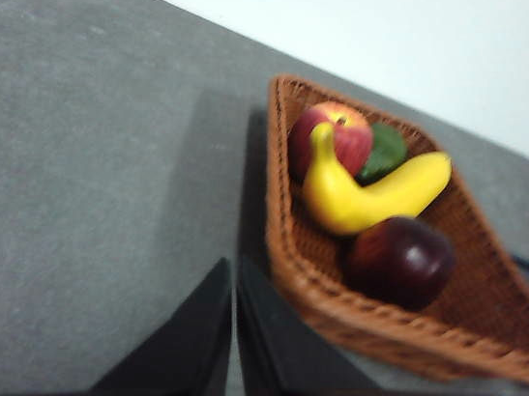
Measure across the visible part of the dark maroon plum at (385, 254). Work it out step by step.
True size: about 6.7 cm
Edges: (352, 240), (446, 282)
Size in pixels = sqrt((446 - 352)^2 + (282 - 240)^2) = 103 px
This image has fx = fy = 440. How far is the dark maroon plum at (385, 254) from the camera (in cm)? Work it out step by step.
Depth = focal length * true size / size in pixels = 440 * 6.7 / 103 = 28.6 cm
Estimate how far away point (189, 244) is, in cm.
29.5
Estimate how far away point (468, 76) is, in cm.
73.2
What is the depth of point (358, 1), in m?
0.669
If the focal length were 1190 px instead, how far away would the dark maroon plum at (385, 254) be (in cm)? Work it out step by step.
Depth = focal length * true size / size in pixels = 1190 * 6.7 / 103 = 77.4 cm
